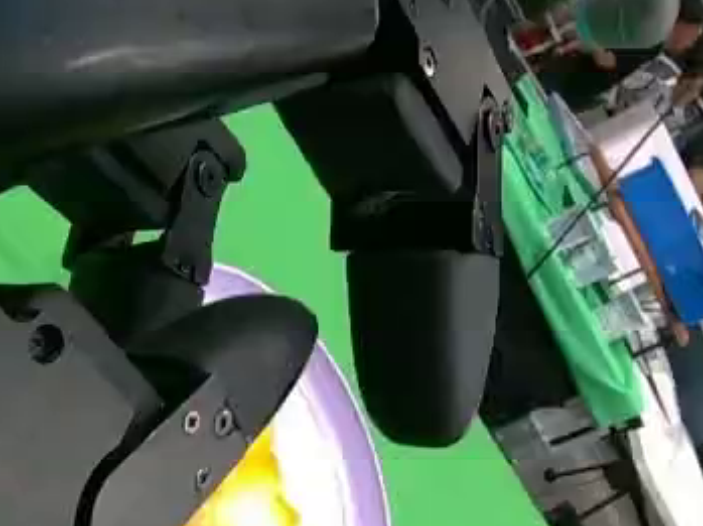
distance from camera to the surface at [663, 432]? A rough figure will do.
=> Close to 147 cm.
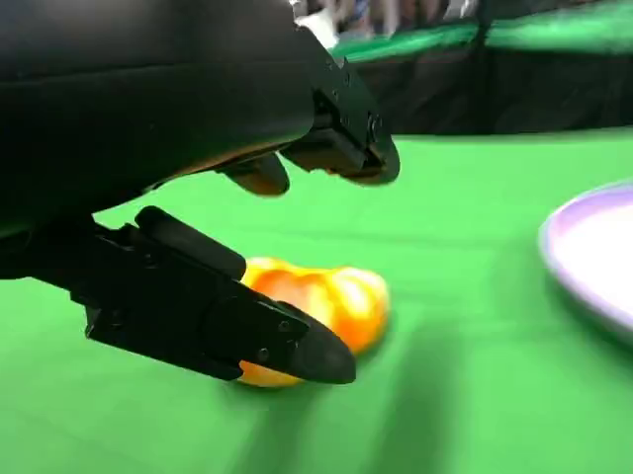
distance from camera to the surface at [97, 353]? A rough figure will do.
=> Close to 25 cm.
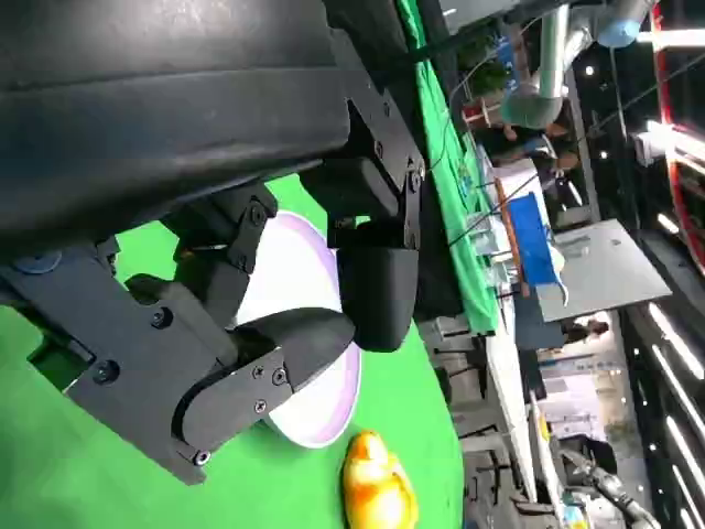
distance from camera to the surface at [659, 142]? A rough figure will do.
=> Close to 515 cm.
